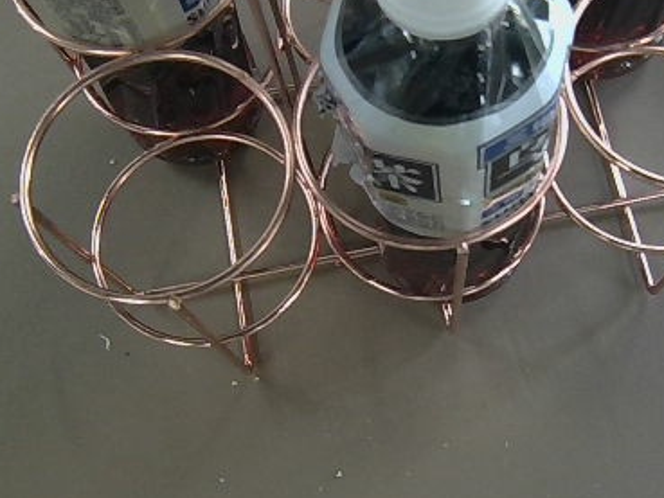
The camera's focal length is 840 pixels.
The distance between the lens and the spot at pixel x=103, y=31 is 11.1 in.
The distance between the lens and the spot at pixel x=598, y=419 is 13.4 in.
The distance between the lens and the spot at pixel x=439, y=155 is 7.9 in.
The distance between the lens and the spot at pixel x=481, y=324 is 14.2 in.
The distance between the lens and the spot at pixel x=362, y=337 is 14.3 in.
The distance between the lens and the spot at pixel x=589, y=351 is 13.8 in.
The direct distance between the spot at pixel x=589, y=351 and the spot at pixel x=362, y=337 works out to 3.9 in.
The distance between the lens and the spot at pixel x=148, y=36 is 11.3 in.
